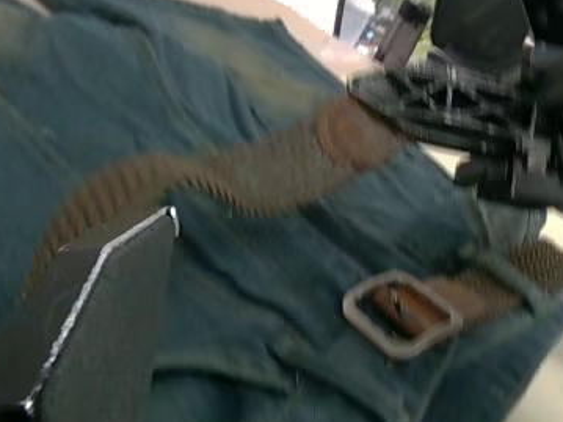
Q1. Find which of the spot at (356, 218) and the spot at (353, 312) lies farther from the camera.
A. the spot at (356, 218) B. the spot at (353, 312)
A1. A

Q2. Find which of the spot at (140, 44) and the spot at (488, 380) lies farther from the camera.
A. the spot at (488, 380) B. the spot at (140, 44)
A2. B

Q3. Find which of the spot at (355, 363) and the spot at (3, 24) lies farther from the camera.
A. the spot at (3, 24) B. the spot at (355, 363)
A3. A

Q4. The spot at (38, 44) is how far from the camera?
A. 35.3 cm B. 74.5 cm C. 157.2 cm
A4. A

Q5. Length of the straight line joining the spot at (38, 44) and the spot at (140, 44)?
A. 13.2 cm B. 6.0 cm
A5. B

Q6. If I drew a straight line from the spot at (488, 380) to the spot at (3, 24), how long would it be?
A. 59.7 cm B. 15.7 cm C. 30.6 cm D. 8.1 cm
A6. C

Q7. How far do you reckon the spot at (355, 363) is from the spot at (353, 312)?
A. 0.7 cm B. 3.0 cm C. 0.4 cm D. 1.5 cm
A7. B

